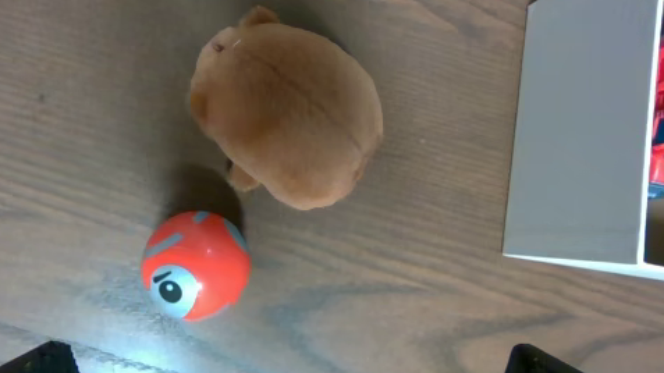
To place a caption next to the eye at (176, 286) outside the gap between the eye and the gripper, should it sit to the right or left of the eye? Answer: left
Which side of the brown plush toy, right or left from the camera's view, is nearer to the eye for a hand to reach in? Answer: left
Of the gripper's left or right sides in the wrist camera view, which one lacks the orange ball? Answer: right
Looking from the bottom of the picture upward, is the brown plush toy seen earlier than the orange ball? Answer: no
